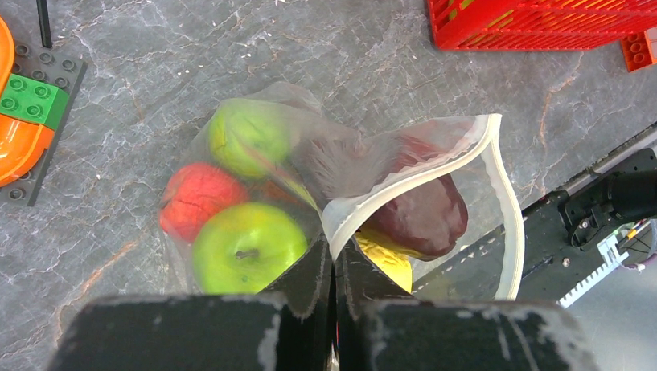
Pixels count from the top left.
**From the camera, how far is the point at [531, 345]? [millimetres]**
About 30 mm from the camera.

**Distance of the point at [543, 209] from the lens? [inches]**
16.9 in from the camera.

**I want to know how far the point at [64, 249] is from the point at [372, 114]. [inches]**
About 12.1 in, straight-line.

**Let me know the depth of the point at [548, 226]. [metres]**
The depth is 0.428 m.

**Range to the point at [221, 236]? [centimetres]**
23.0 cm from the camera.

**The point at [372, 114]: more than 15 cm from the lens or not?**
yes

